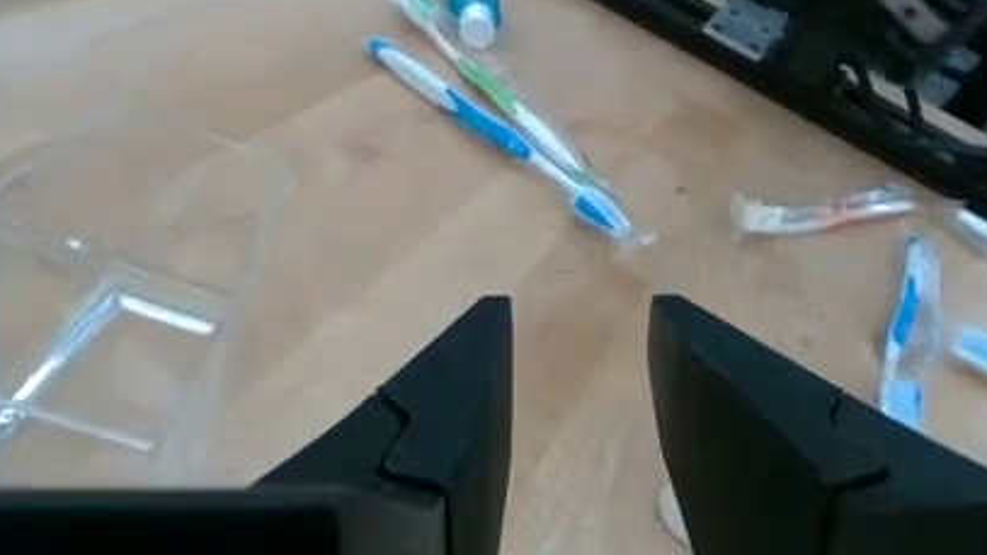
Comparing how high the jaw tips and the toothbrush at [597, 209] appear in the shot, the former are lower.
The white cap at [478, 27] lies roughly 40.2 centimeters from the fingertips.
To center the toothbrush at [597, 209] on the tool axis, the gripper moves 3.6 centimeters right and 9.2 centimeters down.
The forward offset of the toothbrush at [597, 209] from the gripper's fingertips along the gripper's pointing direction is 27.2 centimeters.
